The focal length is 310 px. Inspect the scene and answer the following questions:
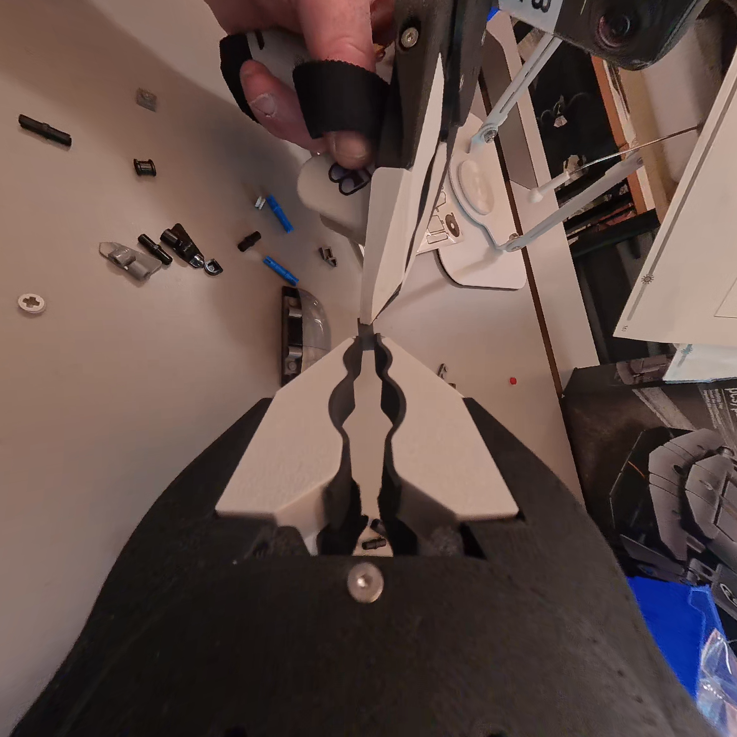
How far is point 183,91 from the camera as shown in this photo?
18.3cm

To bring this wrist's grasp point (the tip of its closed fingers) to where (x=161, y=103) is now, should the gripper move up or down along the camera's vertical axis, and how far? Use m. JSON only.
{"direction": "up", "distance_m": 0.134}

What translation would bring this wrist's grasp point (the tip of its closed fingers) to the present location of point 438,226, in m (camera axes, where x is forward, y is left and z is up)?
(0.147, -0.067, 0.123)

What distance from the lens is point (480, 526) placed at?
62 millimetres

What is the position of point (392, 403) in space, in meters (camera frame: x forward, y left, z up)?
(0.103, -0.008, -0.012)

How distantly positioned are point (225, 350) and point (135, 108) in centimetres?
13.8

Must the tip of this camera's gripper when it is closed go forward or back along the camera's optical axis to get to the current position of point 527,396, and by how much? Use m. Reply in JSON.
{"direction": "forward", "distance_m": 0.199}

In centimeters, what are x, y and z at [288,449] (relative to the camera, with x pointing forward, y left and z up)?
(7.7, 2.0, -2.0)

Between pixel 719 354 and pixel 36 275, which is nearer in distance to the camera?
pixel 36 275

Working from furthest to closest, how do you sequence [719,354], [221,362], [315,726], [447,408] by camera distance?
[719,354] → [221,362] → [447,408] → [315,726]

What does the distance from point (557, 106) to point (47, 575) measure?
2.386 meters

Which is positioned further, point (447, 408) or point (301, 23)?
point (301, 23)

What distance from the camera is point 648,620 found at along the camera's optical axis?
0.872ft

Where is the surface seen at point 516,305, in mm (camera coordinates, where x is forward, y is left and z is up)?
(375, -180, 76)

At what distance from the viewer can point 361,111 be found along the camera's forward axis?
0.118 m

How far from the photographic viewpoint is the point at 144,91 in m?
0.165

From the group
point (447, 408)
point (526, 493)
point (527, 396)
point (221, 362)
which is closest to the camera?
point (526, 493)

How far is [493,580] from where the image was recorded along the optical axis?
0.050 m

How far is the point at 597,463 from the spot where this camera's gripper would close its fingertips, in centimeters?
38.0

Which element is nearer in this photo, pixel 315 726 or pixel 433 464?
pixel 315 726

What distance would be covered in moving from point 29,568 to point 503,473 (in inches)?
6.79

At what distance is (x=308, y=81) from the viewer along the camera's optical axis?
0.381ft

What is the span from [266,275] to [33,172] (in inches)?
4.14

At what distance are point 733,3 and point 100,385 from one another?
14.51 inches

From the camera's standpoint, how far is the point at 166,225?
16.5cm

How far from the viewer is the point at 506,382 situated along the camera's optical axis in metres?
0.333

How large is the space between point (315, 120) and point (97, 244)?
0.382 feet
